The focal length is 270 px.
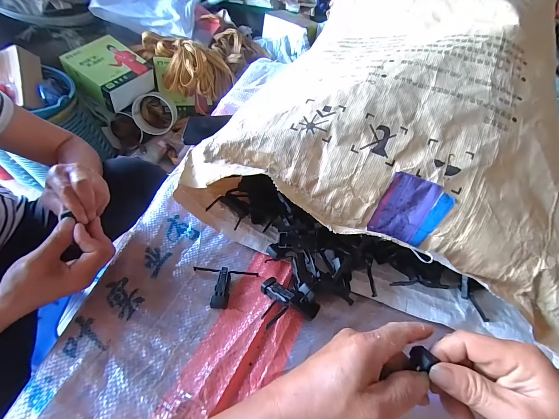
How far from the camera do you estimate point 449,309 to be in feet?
1.08

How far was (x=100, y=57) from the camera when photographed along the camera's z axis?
112.1cm

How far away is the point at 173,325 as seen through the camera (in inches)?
12.51

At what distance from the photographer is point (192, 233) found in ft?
1.29

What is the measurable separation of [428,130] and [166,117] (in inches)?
50.53

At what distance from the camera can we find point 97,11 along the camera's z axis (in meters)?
1.16

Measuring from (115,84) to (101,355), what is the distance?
1.13 meters

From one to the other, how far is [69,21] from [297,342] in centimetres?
154.2

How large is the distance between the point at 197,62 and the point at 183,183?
1.07m

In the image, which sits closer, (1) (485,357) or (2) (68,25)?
(1) (485,357)

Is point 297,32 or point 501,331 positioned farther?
point 297,32

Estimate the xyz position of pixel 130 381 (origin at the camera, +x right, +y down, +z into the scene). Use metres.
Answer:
(-0.153, 0.176, 0.280)

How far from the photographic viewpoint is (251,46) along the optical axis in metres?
1.40

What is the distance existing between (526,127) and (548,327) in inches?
8.52

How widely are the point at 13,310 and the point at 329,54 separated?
521 millimetres

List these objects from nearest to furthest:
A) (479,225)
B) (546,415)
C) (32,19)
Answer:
1. (546,415)
2. (479,225)
3. (32,19)

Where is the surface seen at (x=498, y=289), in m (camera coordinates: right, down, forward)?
(0.234, 0.086, 0.291)

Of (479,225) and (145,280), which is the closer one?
(479,225)

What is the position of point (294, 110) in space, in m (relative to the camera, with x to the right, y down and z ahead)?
(0.018, -0.120, 0.330)

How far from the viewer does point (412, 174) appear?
0.29 m

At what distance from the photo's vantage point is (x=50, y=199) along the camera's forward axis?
0.34 meters

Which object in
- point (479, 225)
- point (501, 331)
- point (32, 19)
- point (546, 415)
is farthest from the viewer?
point (32, 19)

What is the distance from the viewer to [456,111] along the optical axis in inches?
12.16
